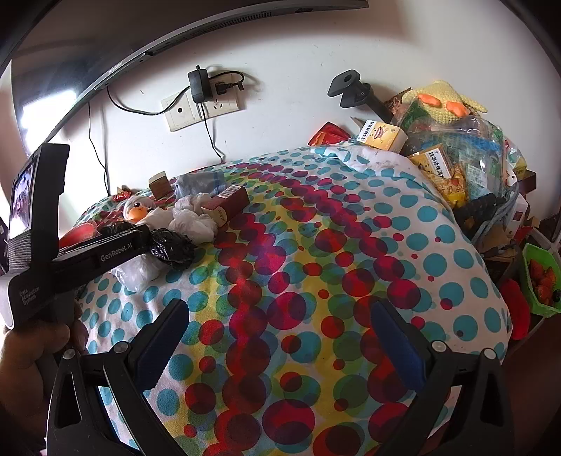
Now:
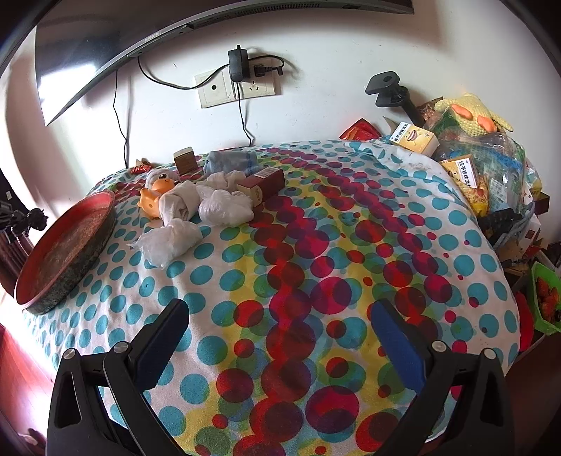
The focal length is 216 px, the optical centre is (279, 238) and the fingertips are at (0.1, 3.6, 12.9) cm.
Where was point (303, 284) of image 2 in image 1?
[260, 301]
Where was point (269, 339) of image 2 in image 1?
[228, 355]
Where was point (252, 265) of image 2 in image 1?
[215, 286]
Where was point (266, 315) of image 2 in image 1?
[226, 333]
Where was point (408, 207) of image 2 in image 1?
[374, 209]
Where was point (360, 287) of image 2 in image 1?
[315, 300]
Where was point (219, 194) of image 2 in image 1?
[183, 219]
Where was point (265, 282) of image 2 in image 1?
[225, 301]
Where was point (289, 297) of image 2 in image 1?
[246, 315]
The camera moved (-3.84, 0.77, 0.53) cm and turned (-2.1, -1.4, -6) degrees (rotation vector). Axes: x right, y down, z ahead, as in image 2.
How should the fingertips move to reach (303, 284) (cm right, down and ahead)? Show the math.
Match in image 1: (260, 301)
Lens distortion: small
Corrected for the turn = (260, 301) rotated by (2.1, 1.4, 6) degrees = (259, 290)
Disparity in x = 259 - 303 = -44 px
Pixels from centre = 259 - 279 = -20 px
Depth = (focal length * move right - pixels from centre * move ahead) / disparity = (216 * (-3.84) - (-20) * 0.53) / (-44) = (-829.44 - (-10.6)) / (-44) = -818.84 / (-44) = 18.6 cm
Right of the camera ≈ 2.0 cm
Down from the camera ≈ 4.1 cm
Offset = (right, down, depth) - fingertips = (2.0, 4.1, 18.6) - (0.1, 3.6, 12.9) = (1.9, 0.5, 5.7) cm
Would closing now pinch that exact spot? no
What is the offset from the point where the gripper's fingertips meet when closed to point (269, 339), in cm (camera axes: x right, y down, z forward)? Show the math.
Match in image 1: (228, 355)
Lens distortion: too large to triangulate
Estimated depth ≈ 14.9 cm
Right of the camera ≈ -0.8 cm
Down from the camera ≈ 7.5 cm
Offset = (right, down, depth) - fingertips = (-0.8, 7.5, 14.9) - (0.1, 3.6, 12.9) = (-0.9, 3.9, 2.0) cm
Would closing now pinch that exact spot? no
